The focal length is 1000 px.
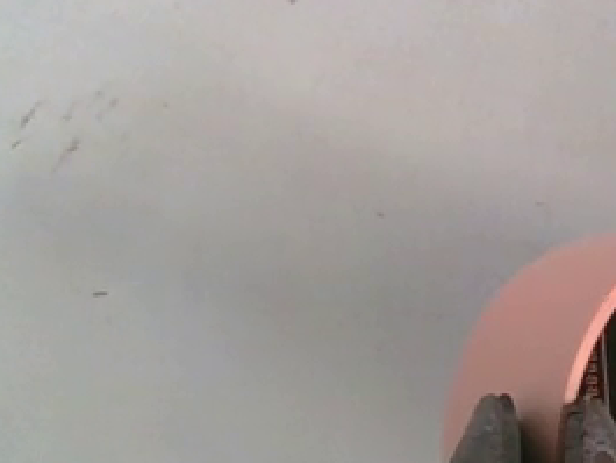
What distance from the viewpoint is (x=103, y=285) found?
0.882 feet

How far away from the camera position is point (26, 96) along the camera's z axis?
0.962ft

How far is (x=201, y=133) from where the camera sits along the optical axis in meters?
0.30

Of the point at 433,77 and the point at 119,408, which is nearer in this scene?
the point at 119,408

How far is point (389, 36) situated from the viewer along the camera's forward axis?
1.090 ft

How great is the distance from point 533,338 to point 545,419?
0.02 m

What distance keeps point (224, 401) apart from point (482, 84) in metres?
0.14

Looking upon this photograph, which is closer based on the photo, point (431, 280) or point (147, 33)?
point (431, 280)

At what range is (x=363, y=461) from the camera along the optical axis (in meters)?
0.26

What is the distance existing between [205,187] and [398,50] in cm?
8.3

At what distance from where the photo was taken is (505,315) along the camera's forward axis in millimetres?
173

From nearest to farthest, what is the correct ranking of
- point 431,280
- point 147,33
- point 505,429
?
point 505,429 → point 431,280 → point 147,33

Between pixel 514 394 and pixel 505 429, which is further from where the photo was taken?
pixel 514 394

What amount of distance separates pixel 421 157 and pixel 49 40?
0.351ft

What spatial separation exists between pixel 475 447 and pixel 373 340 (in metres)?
0.16

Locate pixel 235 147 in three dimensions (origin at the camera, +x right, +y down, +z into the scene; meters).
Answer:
(-0.018, -0.023, 0.298)

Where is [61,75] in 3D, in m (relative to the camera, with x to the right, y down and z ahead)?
(-0.064, -0.041, 0.299)

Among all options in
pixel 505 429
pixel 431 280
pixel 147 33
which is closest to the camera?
pixel 505 429

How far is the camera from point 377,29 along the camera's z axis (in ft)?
1.09

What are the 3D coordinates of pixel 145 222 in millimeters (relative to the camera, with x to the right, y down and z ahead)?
(-40, -2, 280)

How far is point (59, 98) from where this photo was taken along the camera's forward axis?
0.29 meters

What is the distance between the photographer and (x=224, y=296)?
0.27 m

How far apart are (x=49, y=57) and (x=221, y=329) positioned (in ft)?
0.30
